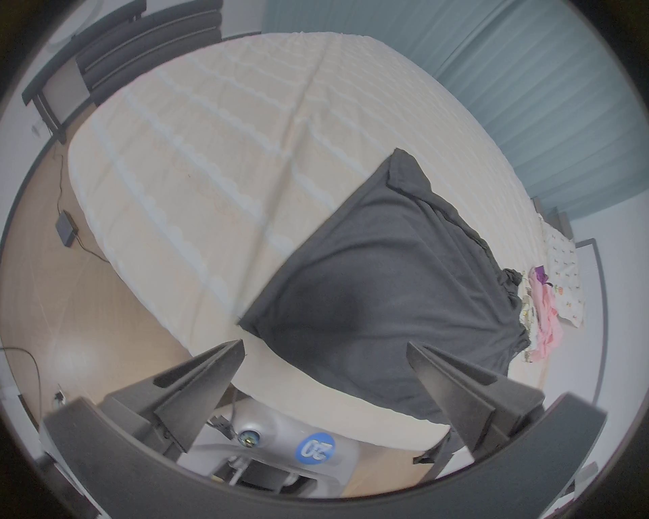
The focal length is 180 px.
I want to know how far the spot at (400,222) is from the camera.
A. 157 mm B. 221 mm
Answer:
B. 221 mm
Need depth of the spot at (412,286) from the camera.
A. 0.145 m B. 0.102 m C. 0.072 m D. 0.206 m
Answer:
D. 0.206 m
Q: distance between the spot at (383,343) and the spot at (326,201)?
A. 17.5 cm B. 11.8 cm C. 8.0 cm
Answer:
A. 17.5 cm
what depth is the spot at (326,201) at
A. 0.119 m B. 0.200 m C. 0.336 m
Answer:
B. 0.200 m
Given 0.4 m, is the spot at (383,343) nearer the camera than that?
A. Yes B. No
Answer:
A. Yes
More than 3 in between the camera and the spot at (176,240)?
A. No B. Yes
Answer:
B. Yes
